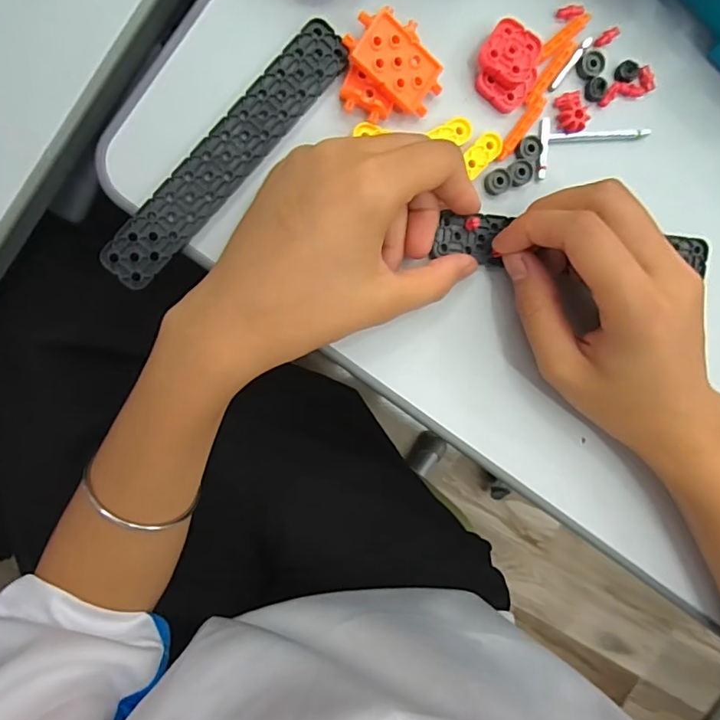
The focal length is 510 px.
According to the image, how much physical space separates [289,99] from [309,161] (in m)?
0.06

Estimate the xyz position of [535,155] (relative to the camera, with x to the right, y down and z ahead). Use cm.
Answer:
(8.7, -10.3, 26.3)

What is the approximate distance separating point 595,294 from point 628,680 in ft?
3.83

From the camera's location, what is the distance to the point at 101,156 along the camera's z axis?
0.23 metres

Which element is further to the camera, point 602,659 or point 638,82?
point 602,659

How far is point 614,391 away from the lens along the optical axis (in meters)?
0.24

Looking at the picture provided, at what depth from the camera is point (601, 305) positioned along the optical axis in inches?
8.70

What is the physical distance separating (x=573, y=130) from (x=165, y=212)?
20.5 cm

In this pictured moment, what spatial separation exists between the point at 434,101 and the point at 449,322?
0.359 ft

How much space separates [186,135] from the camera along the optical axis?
23.8 cm

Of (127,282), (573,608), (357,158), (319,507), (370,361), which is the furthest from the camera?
(573,608)

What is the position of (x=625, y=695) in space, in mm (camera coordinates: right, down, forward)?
(526, 670, 1060)

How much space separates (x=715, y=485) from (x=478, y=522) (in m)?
0.82

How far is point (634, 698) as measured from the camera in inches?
43.58

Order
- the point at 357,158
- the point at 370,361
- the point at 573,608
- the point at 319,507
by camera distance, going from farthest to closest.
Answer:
1. the point at 573,608
2. the point at 319,507
3. the point at 370,361
4. the point at 357,158

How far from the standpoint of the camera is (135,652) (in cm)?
28.0

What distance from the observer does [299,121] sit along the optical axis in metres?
0.24

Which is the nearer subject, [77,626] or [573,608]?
[77,626]

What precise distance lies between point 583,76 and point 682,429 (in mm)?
180

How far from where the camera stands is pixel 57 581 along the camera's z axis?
28.0 centimetres

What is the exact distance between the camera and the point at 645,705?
1.10m

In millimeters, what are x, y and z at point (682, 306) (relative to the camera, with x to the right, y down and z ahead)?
(129, -22, 216)

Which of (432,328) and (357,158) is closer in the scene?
(357,158)
